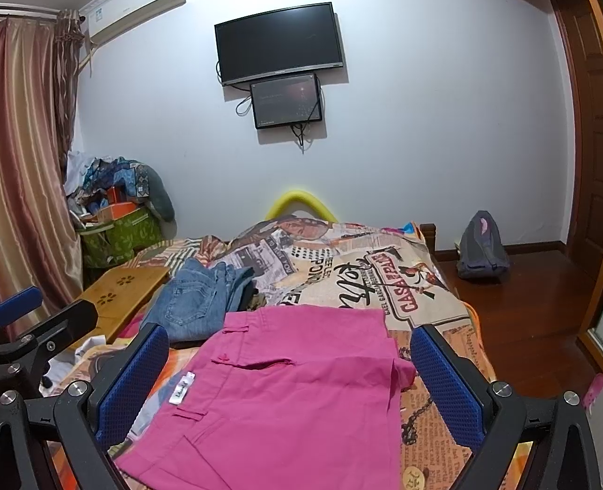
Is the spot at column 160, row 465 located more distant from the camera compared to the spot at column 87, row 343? no
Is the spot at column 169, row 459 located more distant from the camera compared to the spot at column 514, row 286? no
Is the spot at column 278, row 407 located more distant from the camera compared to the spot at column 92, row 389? yes
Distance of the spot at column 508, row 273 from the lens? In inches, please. 59.7
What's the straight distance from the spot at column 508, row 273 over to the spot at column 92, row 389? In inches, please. 79.8
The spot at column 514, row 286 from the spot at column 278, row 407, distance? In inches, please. 66.5
